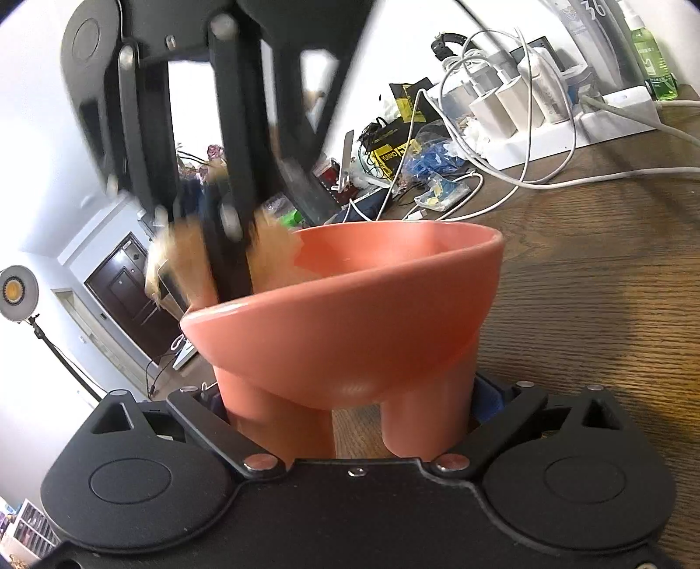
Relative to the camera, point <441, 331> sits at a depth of 0.080 metres.
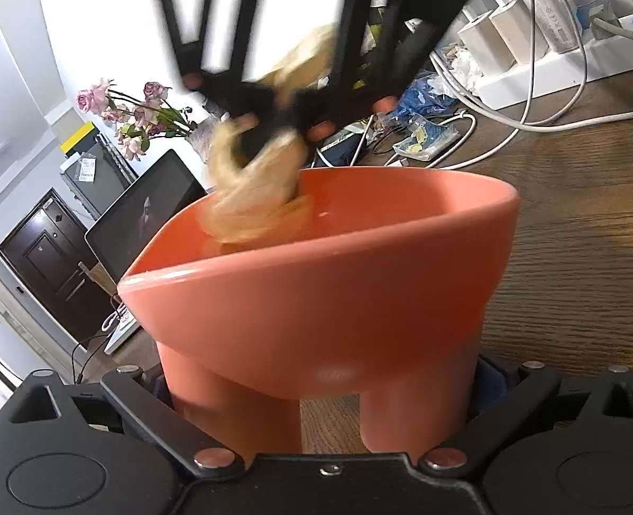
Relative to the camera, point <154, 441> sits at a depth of 0.068 metres.
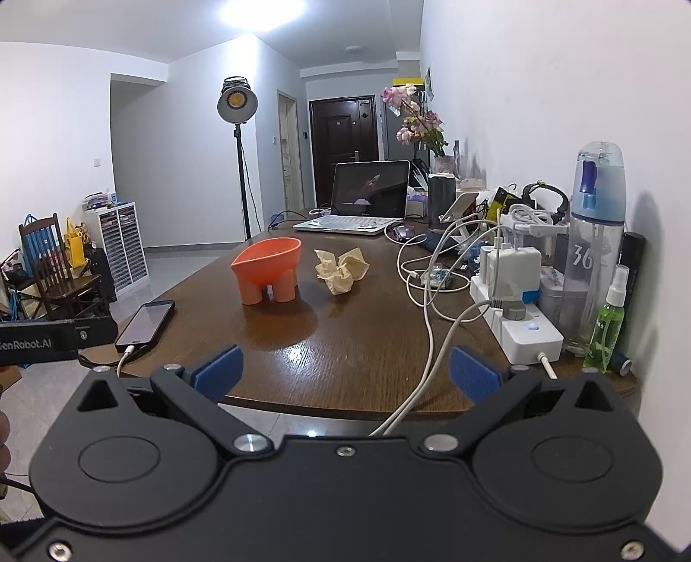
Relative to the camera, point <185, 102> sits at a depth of 3.471 metres.
